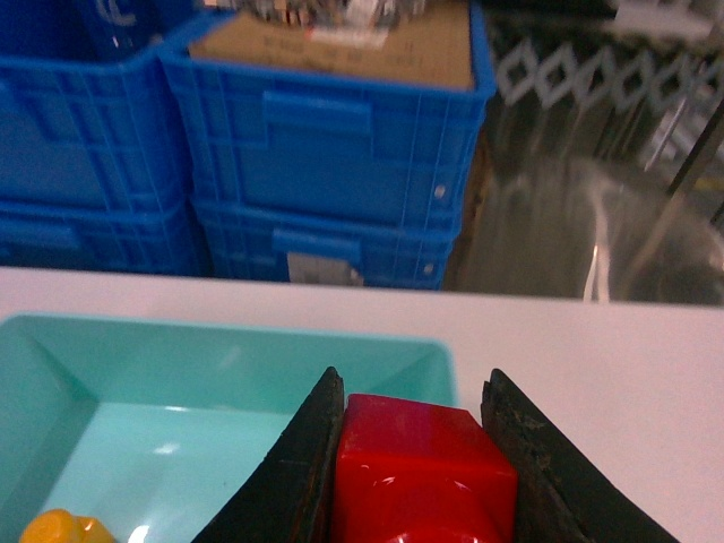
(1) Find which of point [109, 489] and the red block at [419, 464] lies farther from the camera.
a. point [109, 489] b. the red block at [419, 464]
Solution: a. point [109, 489]
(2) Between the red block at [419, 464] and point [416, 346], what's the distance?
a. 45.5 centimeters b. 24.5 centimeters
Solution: b. 24.5 centimeters
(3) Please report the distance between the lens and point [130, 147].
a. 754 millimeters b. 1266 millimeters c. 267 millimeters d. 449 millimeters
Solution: d. 449 millimeters
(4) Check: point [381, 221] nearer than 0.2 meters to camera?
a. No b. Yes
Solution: a. No
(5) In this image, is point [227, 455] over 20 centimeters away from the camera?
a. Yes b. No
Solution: a. Yes
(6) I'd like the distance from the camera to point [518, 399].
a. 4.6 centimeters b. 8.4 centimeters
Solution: b. 8.4 centimeters
